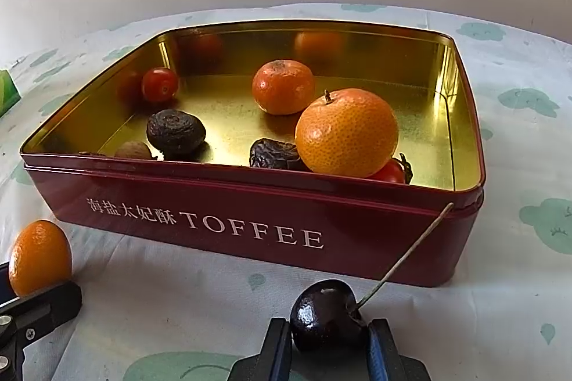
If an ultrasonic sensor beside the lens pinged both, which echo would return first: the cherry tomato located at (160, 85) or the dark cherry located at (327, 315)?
The dark cherry.
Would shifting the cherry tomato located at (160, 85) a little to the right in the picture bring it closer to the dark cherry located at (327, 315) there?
Yes.
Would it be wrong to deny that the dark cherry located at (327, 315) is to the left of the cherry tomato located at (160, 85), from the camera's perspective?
No.
